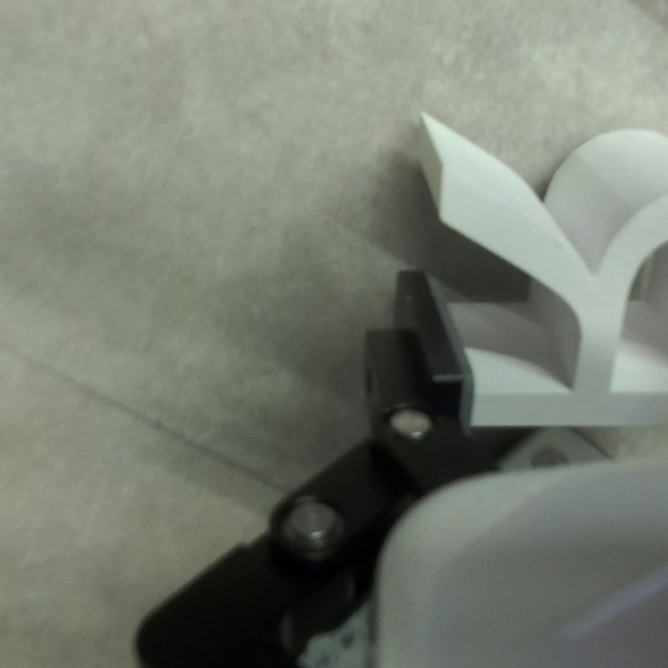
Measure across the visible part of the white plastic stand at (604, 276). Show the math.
Physical size ≈ 6.3 cm
Edges: (604, 135), (604, 424)
Size in pixels = 424 - 135 = 289 px
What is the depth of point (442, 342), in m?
0.126
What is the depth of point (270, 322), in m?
0.194
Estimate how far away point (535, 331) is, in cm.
16.1
